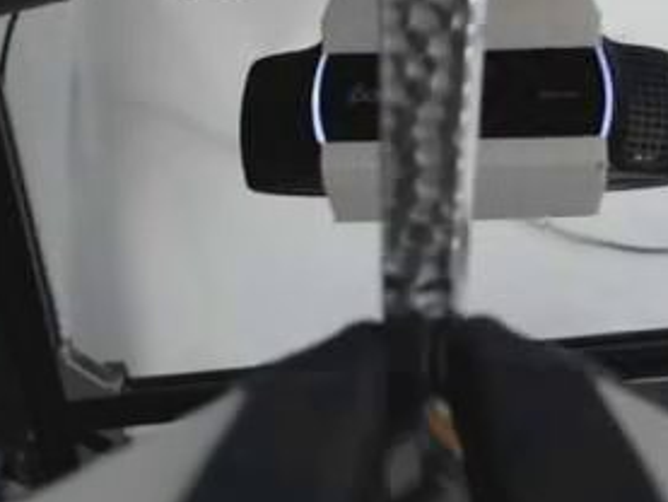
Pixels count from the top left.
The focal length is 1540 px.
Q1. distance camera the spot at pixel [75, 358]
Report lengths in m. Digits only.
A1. 0.797

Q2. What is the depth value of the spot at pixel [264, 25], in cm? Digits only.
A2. 88.2

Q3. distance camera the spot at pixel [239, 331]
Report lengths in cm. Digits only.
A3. 88.3

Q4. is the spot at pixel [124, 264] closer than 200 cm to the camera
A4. yes

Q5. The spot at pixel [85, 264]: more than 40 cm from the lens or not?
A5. yes

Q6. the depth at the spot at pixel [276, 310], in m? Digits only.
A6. 0.880

